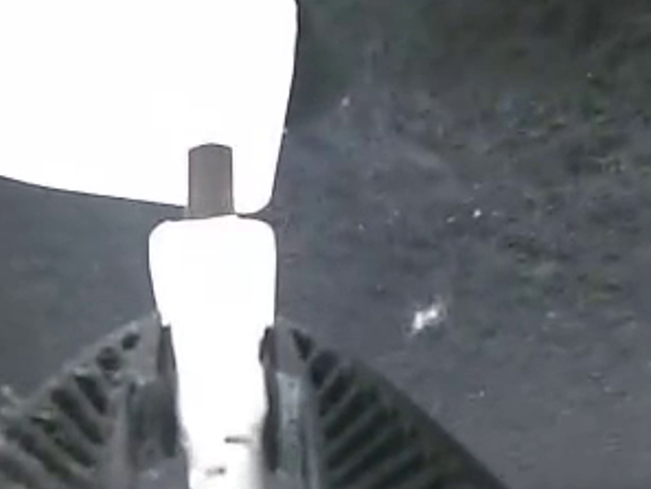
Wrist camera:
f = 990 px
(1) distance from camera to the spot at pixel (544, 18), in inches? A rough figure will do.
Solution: 6
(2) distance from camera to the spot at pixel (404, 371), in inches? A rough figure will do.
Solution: 8
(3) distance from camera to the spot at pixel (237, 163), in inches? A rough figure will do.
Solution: 6
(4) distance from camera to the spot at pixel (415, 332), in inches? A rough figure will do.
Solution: 8
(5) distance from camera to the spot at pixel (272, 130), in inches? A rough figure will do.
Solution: 5
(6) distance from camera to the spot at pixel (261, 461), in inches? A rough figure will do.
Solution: 5
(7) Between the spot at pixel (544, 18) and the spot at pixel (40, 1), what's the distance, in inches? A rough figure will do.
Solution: 3
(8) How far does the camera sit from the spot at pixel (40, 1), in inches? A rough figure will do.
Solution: 5
